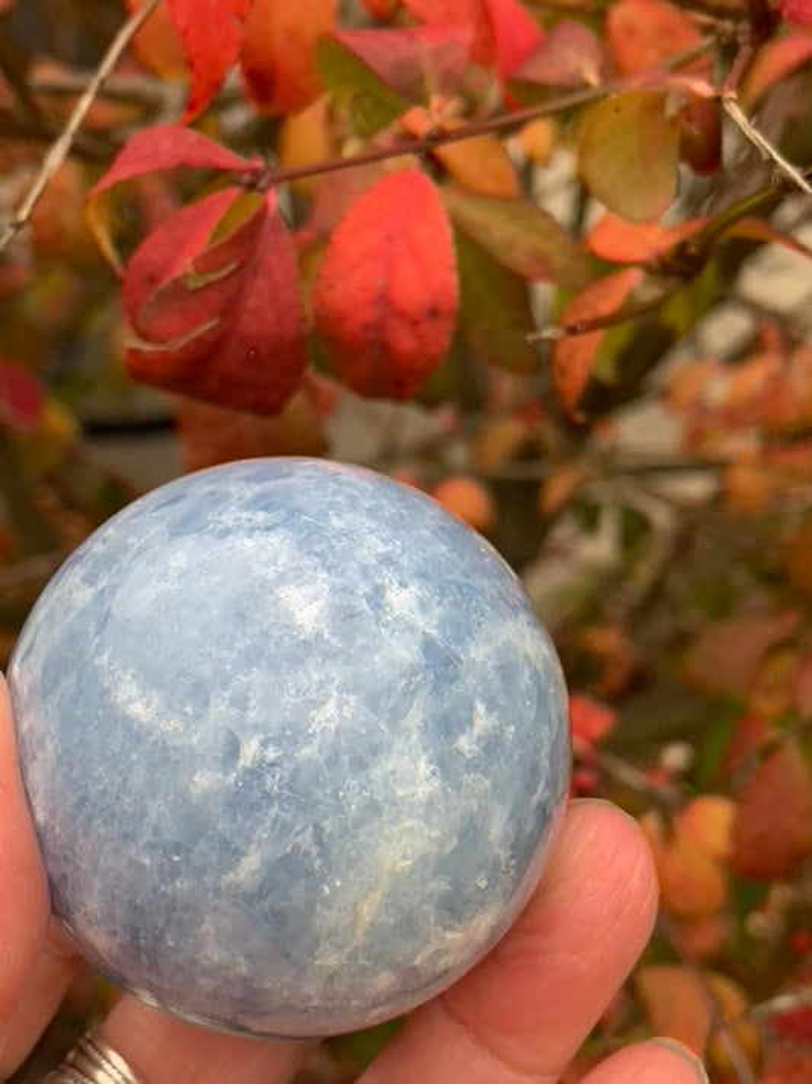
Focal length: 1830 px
At its longest, the red autumn leaf located at 387,288 measures roughly 1.3in.
The camera sees the red autumn leaf located at 387,288 at a depth of 10.5in.
Measured point to point, the thin twig located at 483,125 and the red autumn leaf located at 387,288 are 1.1in apart.
